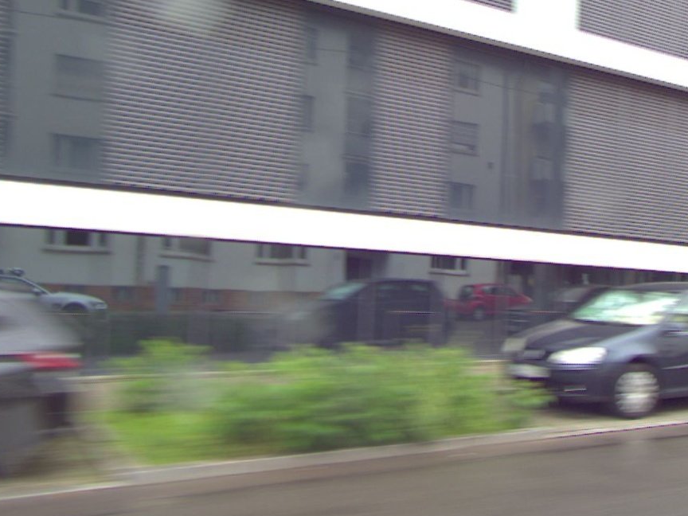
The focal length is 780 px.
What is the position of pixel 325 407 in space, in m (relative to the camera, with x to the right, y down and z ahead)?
(-0.15, 1.23, 6.76)

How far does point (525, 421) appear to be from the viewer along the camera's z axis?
7639mm

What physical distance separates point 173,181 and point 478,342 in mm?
5845

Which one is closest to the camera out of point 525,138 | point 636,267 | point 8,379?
point 8,379

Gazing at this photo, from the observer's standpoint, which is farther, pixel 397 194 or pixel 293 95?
pixel 397 194

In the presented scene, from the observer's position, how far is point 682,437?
7281 millimetres

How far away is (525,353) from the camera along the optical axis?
348 inches

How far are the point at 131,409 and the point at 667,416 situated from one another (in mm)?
5679

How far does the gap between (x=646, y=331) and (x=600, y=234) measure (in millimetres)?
5935

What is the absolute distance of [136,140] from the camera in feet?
36.4

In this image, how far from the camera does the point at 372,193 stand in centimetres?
1270

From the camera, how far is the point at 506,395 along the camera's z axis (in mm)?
8355

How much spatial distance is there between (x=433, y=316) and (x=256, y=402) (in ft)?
23.3

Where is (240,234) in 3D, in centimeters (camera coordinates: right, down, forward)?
(-145, -32, 1146)

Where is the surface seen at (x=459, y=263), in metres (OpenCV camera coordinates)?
(5.54, 0.24, 37.01)

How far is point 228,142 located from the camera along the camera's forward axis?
11.7m

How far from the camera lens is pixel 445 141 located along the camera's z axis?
1330 cm

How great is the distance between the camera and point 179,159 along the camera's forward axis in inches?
448

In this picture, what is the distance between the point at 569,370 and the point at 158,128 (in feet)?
21.3

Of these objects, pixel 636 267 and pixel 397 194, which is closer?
pixel 397 194

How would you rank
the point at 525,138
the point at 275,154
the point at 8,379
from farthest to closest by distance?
the point at 525,138 → the point at 275,154 → the point at 8,379

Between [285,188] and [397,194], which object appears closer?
[285,188]

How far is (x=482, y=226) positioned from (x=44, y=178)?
675 centimetres
